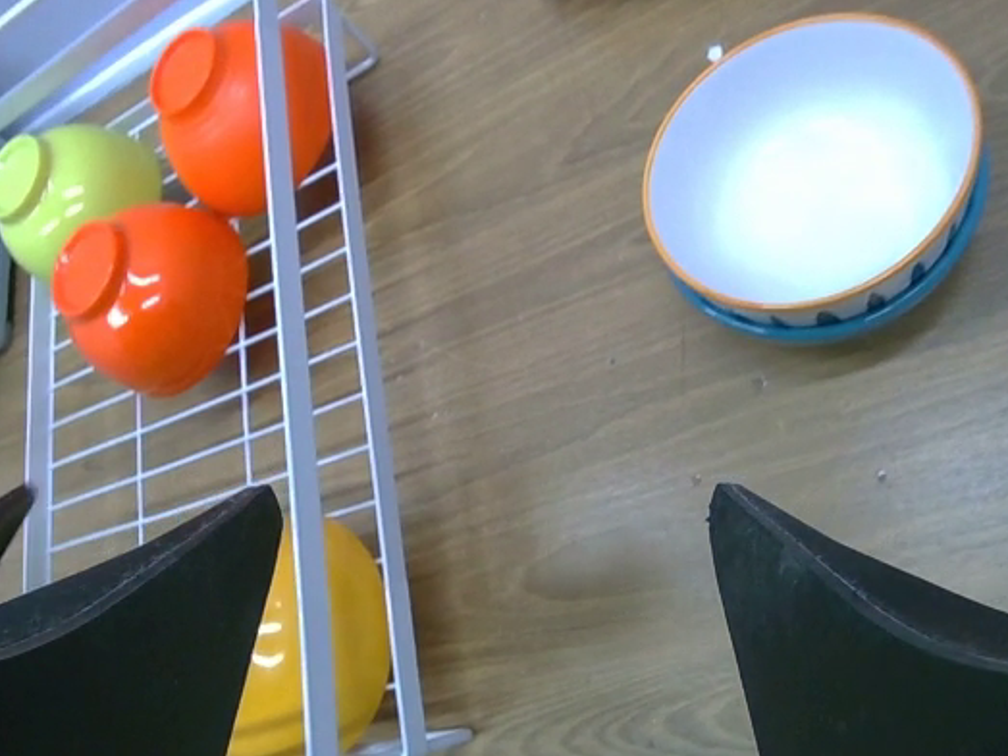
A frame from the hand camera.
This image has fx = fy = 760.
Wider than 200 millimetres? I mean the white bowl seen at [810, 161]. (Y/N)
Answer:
N.
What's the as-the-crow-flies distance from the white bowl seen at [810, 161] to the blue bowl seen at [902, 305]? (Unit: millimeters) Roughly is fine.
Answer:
61 millimetres.
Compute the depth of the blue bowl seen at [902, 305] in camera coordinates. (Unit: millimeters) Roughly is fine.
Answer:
254 millimetres.
